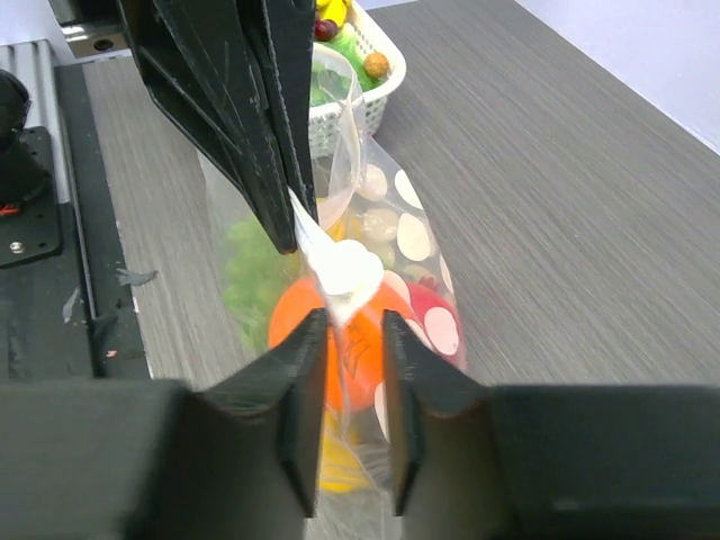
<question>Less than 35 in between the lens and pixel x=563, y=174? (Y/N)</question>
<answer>Y</answer>
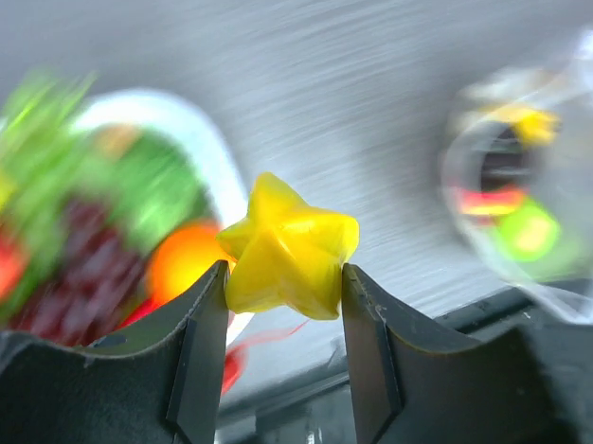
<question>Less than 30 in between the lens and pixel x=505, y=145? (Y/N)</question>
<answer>Y</answer>
